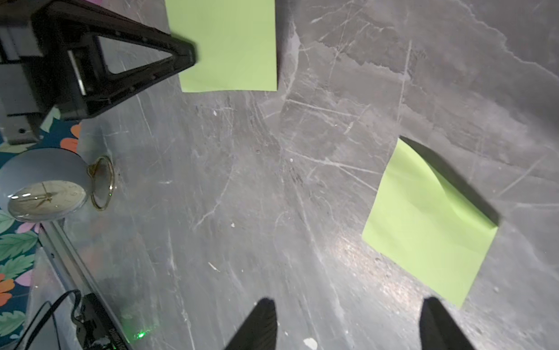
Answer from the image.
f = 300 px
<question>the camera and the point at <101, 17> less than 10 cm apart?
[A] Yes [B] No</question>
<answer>B</answer>
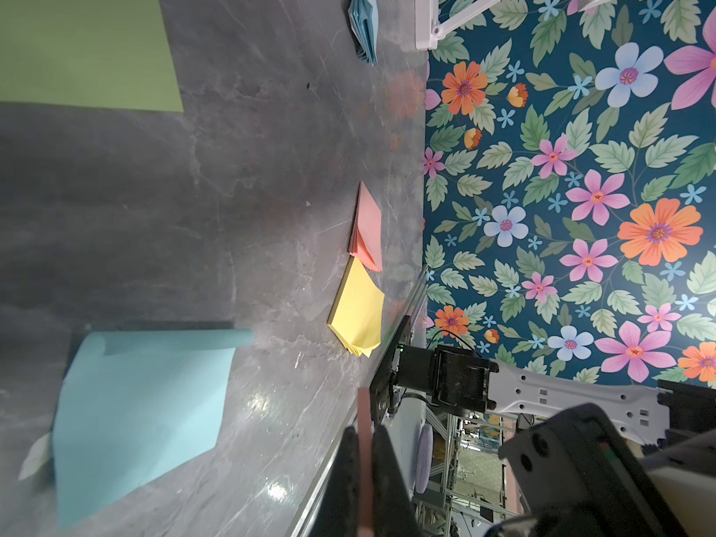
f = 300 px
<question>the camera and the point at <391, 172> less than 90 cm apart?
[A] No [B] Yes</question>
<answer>B</answer>
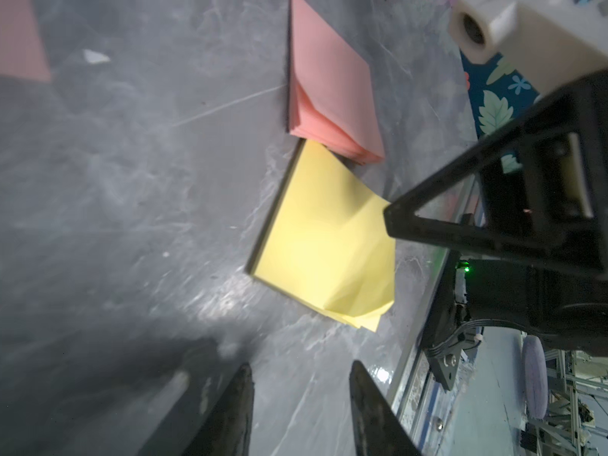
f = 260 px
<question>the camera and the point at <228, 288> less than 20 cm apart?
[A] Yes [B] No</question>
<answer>A</answer>
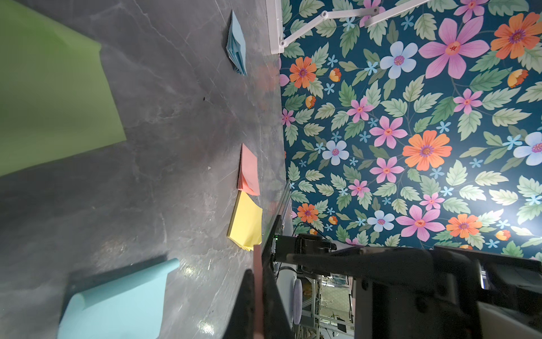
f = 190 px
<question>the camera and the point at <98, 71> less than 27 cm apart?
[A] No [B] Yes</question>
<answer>B</answer>
